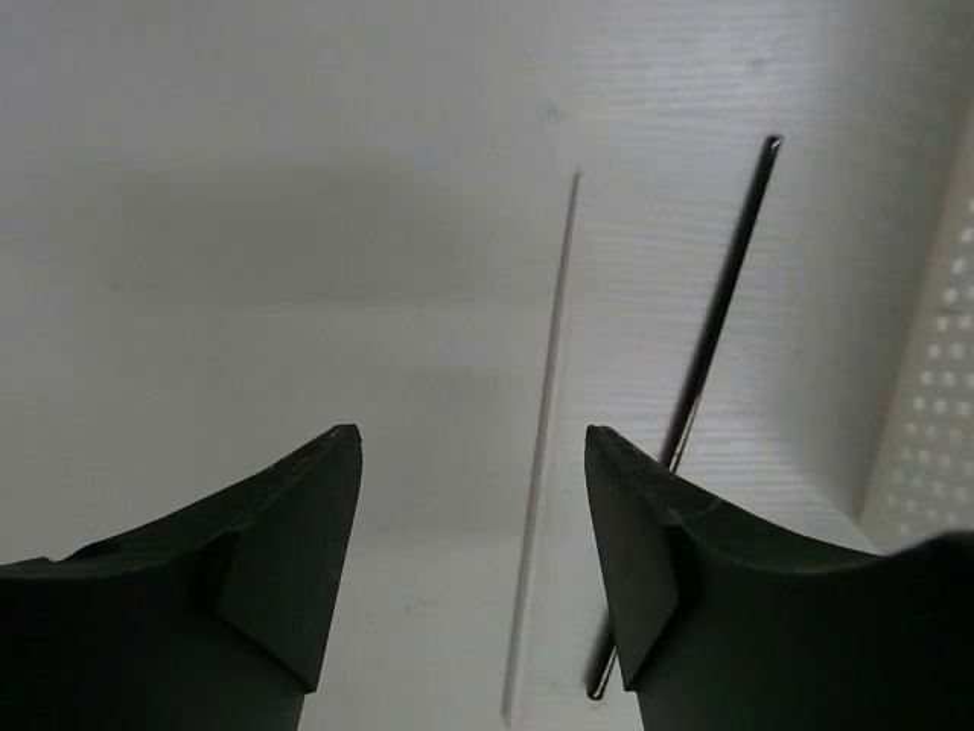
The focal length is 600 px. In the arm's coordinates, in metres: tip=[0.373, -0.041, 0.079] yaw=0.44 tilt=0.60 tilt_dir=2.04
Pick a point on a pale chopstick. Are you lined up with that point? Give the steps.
Pale chopstick: pixel (545, 410)
Where the gripper would land if it went straight down: (477, 371)
Gap right in the picture ≈ 0.024 m
Gap up in the picture ≈ -0.016 m
Picture right, in the arm's axes = (cos(yaw), sin(yaw)) = (cos(0.44), sin(0.44)) = (0.905, 0.426)
Picture up, in the arm's axes = (-sin(yaw), cos(yaw)) = (-0.426, 0.905)
Move = gap right × picture right + gap up × picture up = 0.024 × (0.905, 0.426) + (-0.016) × (-0.426, 0.905) = (0.029, -0.004) m
New position = tip + move = (0.373, -0.041) + (0.029, -0.004) = (0.402, -0.045) m
Length of the move = √(0.029² + (-0.004)²) = 0.029 m
Lined up (within 0.02 m)? 0.029 ≥ 0.02, so no
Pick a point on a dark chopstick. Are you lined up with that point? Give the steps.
Dark chopstick: pixel (714, 320)
Where the gripper would land if it went straight down: (477, 371)
Gap right in the picture ≈ 0.079 m
Gap up in the picture ≈ 0.018 m
Picture right, in the arm's axes = (cos(yaw), sin(yaw)) = (cos(0.44), sin(0.44)) = (0.905, 0.426)
Picture up, in the arm's axes = (-sin(yaw), cos(yaw)) = (-0.426, 0.905)
Move = gap right × picture right + gap up × picture up = 0.079 × (0.905, 0.426) + 0.018 × (-0.426, 0.905) = (0.064, 0.050) m
New position = tip + move = (0.373, -0.041) + (0.064, 0.050) = (0.437, 0.009) m
Length of the move = √(0.064² + 0.050²) = 0.081 m
Lined up (within 0.02 m)? 0.081 ≥ 0.02, so no
